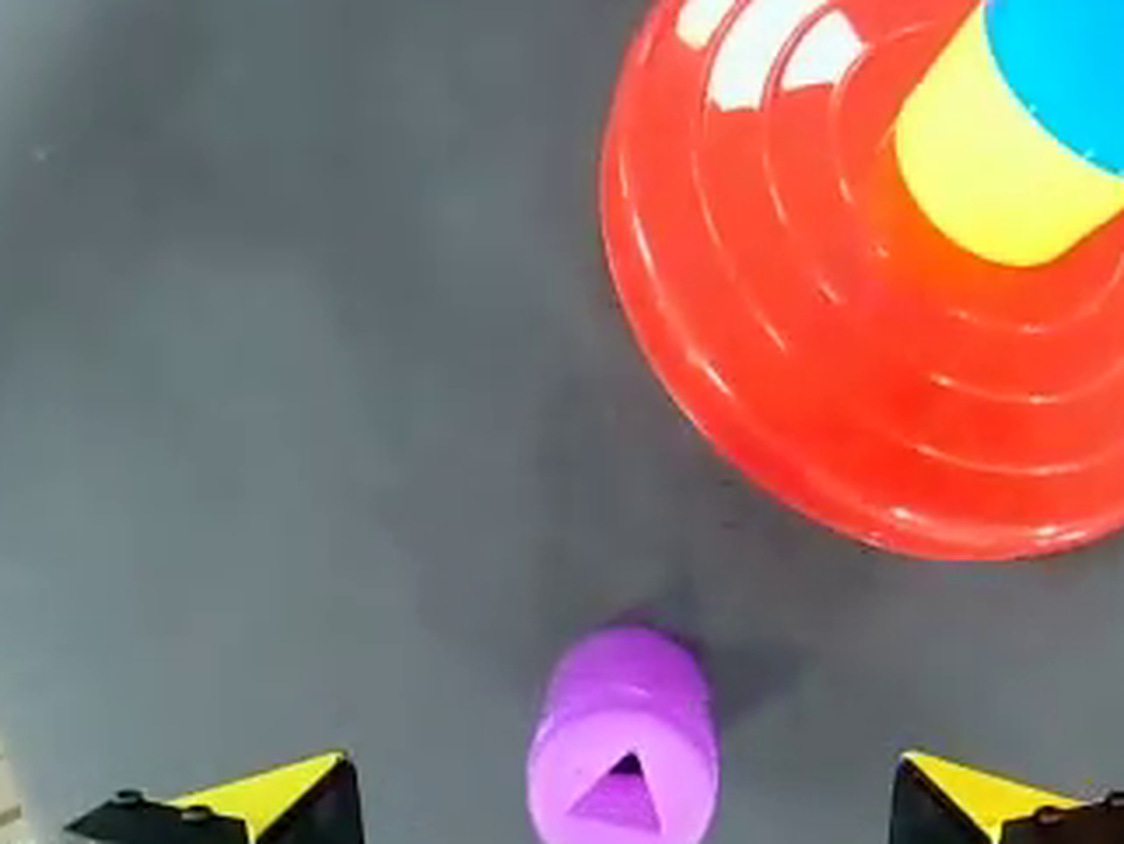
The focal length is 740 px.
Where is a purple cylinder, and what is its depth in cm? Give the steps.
Position in the image: (628, 740)
Opposite edges: (530, 752), (716, 752)
Size in pixels = 716 - 530 = 186 px
Actual size: about 2.8 cm
Distance = focal length * actual size / size in pixels = 740 * 2.8 / 186 = 11.1 cm
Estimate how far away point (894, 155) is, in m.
0.14
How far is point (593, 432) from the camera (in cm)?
16.0
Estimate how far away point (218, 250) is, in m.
0.16
